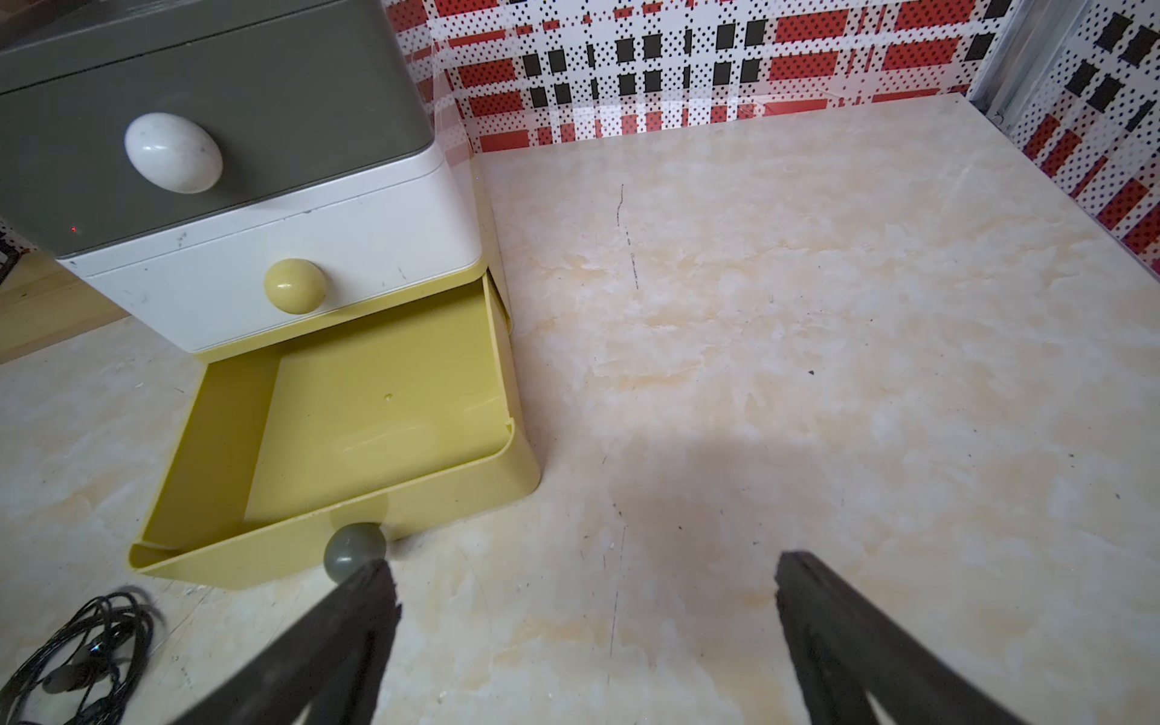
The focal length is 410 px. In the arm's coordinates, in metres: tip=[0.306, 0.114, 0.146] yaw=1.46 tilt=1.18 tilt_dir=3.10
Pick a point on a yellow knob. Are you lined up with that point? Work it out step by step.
Yellow knob: pixel (295, 280)
Where the gripper would land, going straight down: (628, 662)
Gap right in the picture ~ -0.162 m
Gap up in the picture ~ 0.147 m
Picture right, in the arm's axes = (cos(yaw), sin(yaw)) = (cos(1.46), sin(1.46)) = (0.111, 0.994)
Picture up, in the arm's axes = (-sin(yaw), cos(yaw)) = (-0.994, 0.111)
Move = gap right * picture right + gap up * picture up = -0.162 * (0.111, 0.994) + 0.147 * (-0.994, 0.111) = (-0.164, -0.145) m
Target = tip + move = (0.306, 0.114) + (-0.164, -0.145) = (0.142, -0.031) m
Distance to move = sqrt((-0.164)**2 + (-0.145)**2) = 0.219 m
Lined up (within 0.02 m)? 0.219 >= 0.02, so no
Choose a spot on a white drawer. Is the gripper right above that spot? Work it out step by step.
White drawer: pixel (384, 240)
Where the gripper would land, going straight down: (628, 662)
Gap right in the picture ~ -0.122 m
Gap up in the picture ~ 0.176 m
Picture right, in the arm's axes = (cos(yaw), sin(yaw)) = (cos(1.46), sin(1.46)) = (0.111, 0.994)
Picture up, in the arm's axes = (-sin(yaw), cos(yaw)) = (-0.994, 0.111)
Move = gap right * picture right + gap up * picture up = -0.122 * (0.111, 0.994) + 0.176 * (-0.994, 0.111) = (-0.188, -0.102) m
Target = tip + move = (0.306, 0.114) + (-0.188, -0.102) = (0.118, 0.012) m
Distance to move = sqrt((-0.188)**2 + (-0.102)**2) = 0.214 m
Lined up (within 0.02 m)? 0.214 >= 0.02, so no
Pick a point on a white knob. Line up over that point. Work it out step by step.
White knob: pixel (171, 149)
Where the gripper would land, going straight down: (628, 662)
Gap right in the picture ~ -0.163 m
Gap up in the picture ~ 0.141 m
Picture right, in the arm's axes = (cos(yaw), sin(yaw)) = (cos(1.46), sin(1.46)) = (0.111, 0.994)
Picture up, in the arm's axes = (-sin(yaw), cos(yaw)) = (-0.994, 0.111)
Move = gap right * picture right + gap up * picture up = -0.163 * (0.111, 0.994) + 0.141 * (-0.994, 0.111) = (-0.158, -0.146) m
Target = tip + move = (0.306, 0.114) + (-0.158, -0.146) = (0.148, -0.032) m
Distance to move = sqrt((-0.158)**2 + (-0.146)**2) = 0.215 m
Lined up already (within 0.02 m)? 0.215 >= 0.02, so no
